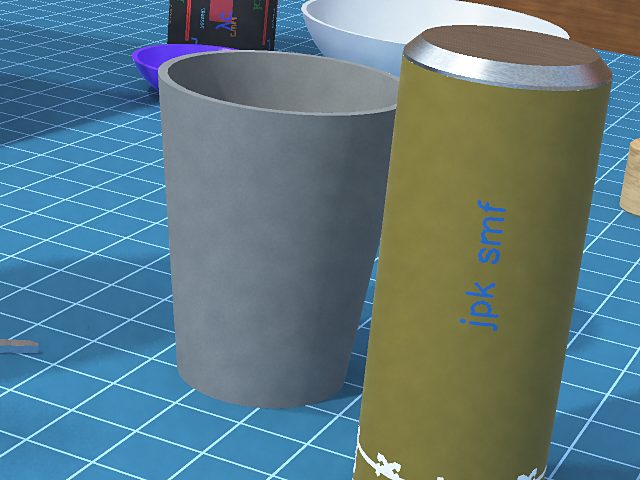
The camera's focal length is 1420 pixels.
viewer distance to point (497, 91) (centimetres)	34
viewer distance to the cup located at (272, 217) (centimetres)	42
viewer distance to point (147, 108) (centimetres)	78
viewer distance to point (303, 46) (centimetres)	96
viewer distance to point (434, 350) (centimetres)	36
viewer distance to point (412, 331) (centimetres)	36
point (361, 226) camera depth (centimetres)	43
